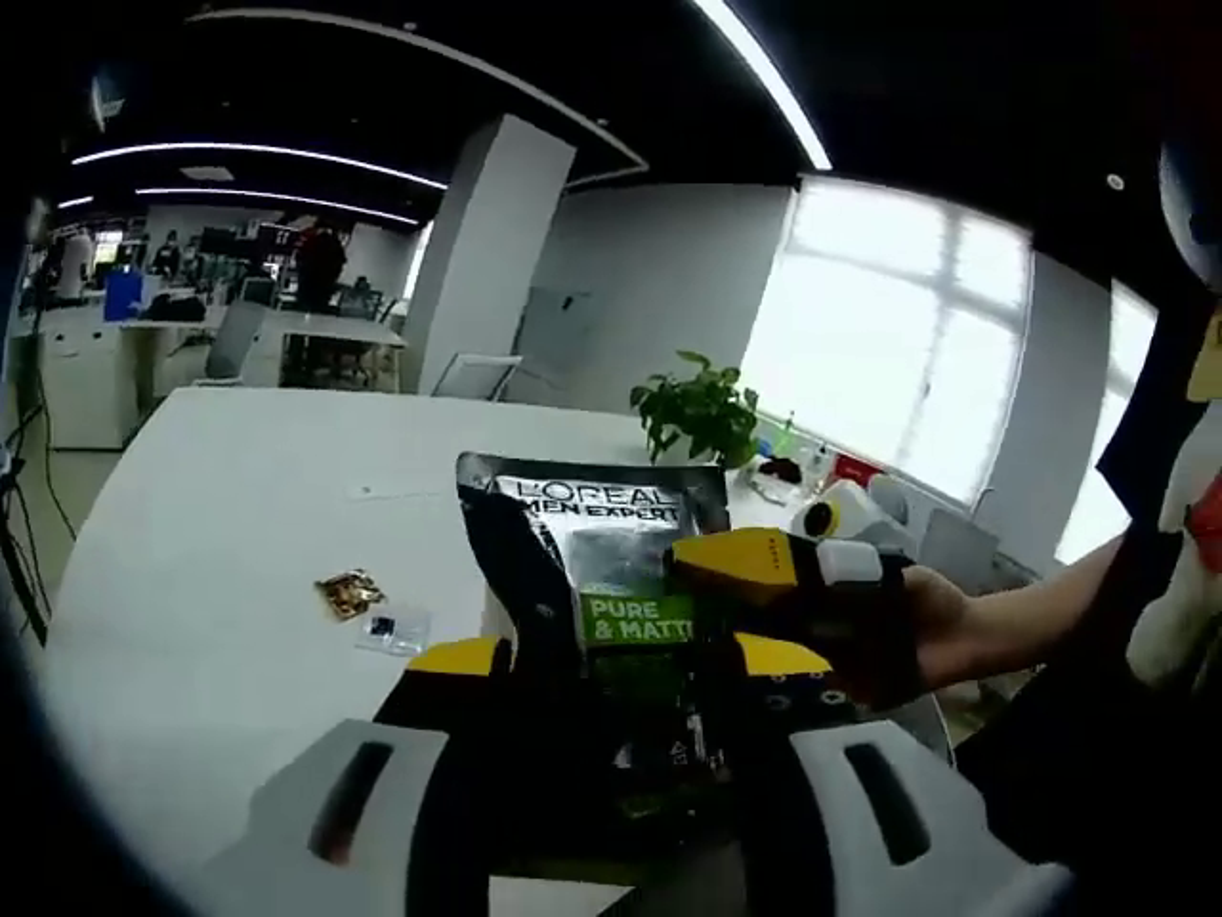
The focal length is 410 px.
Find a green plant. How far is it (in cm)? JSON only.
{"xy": [707, 409], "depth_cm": 104.2}
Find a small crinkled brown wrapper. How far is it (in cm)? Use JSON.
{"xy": [350, 593], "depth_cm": 33.3}
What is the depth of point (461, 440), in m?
0.868
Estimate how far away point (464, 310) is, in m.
2.712
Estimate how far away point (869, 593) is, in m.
0.142
